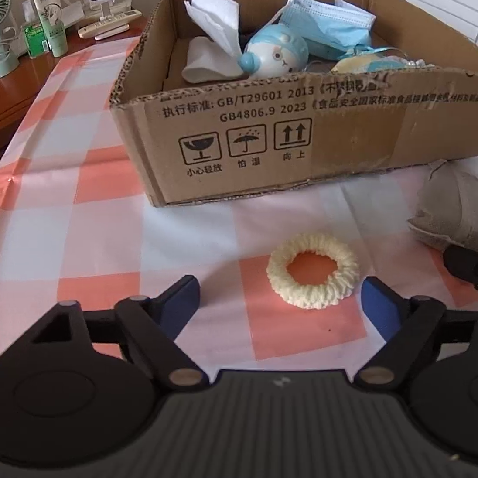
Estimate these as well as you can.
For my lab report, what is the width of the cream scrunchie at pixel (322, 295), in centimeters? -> 4.4 cm
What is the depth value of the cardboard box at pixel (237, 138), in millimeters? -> 164 mm
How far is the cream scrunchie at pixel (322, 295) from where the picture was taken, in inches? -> 6.0 in
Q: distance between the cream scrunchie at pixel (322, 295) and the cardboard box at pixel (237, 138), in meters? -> 0.090 m
